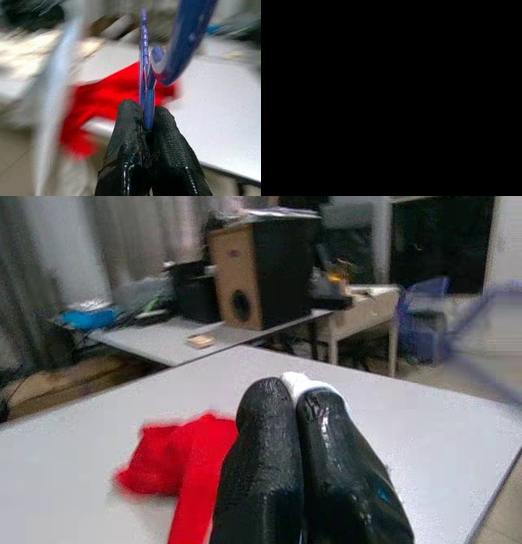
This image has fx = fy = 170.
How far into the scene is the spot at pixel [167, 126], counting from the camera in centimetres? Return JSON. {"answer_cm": 7.2}
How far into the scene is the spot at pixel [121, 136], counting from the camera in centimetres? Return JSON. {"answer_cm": 6.3}
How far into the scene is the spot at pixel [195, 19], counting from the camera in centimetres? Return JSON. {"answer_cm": 4.5}
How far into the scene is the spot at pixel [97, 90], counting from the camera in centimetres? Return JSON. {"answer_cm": 44.4}
